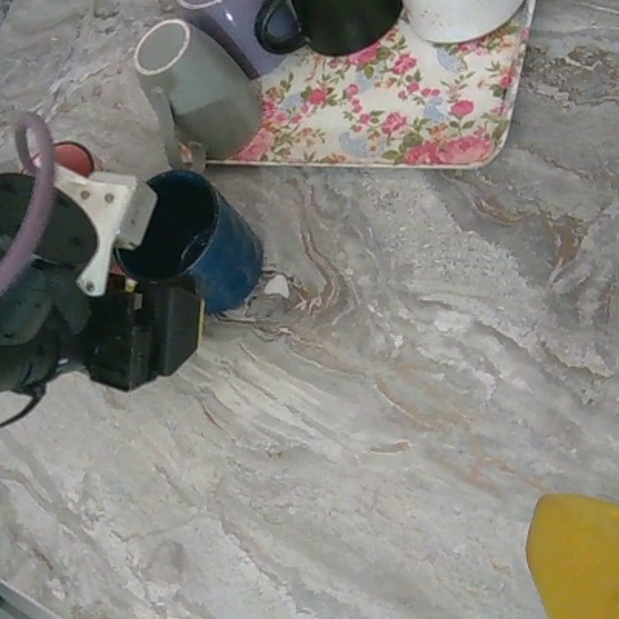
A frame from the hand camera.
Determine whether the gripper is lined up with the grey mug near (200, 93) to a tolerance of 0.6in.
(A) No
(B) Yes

(A)

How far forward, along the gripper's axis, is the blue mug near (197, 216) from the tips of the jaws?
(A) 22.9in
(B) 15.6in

(B)

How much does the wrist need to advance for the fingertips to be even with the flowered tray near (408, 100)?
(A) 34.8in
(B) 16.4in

(B)

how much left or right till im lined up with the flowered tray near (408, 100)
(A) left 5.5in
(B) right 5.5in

(B)

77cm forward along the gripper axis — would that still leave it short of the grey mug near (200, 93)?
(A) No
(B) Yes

(A)

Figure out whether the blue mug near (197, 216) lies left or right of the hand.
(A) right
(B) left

(B)

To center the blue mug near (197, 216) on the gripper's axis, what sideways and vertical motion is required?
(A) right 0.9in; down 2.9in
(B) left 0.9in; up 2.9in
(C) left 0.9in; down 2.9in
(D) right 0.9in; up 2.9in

(C)

